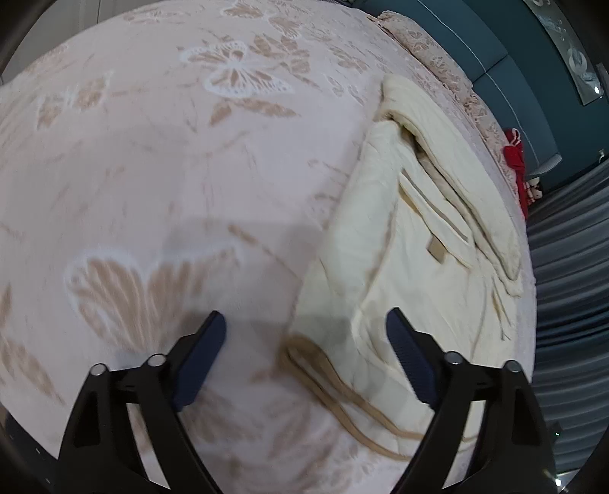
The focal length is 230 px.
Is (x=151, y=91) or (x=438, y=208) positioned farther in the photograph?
(x=438, y=208)

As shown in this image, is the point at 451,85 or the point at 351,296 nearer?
the point at 351,296

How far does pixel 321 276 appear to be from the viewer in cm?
12.2

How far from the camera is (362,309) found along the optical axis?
13.1 centimetres

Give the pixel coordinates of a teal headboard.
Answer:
(495, 72)

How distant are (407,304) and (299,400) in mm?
94

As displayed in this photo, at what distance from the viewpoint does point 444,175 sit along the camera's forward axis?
25.3cm

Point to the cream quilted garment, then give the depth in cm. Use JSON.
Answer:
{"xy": [411, 236], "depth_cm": 17.5}

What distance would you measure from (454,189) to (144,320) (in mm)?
348

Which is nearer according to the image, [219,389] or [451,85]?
[219,389]

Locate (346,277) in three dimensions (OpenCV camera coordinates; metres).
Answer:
(0.024, 0.017, 0.129)

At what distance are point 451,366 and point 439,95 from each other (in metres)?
0.973

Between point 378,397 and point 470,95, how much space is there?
1481 millimetres

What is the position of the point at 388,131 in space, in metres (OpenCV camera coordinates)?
(0.091, -0.124, 0.218)

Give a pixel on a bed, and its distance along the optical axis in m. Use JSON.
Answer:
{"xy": [160, 160], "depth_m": 0.114}

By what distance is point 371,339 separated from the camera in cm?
12.8

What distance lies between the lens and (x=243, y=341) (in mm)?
113

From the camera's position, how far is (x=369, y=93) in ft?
0.946

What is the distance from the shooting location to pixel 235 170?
5.53 inches

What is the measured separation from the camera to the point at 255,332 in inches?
4.63
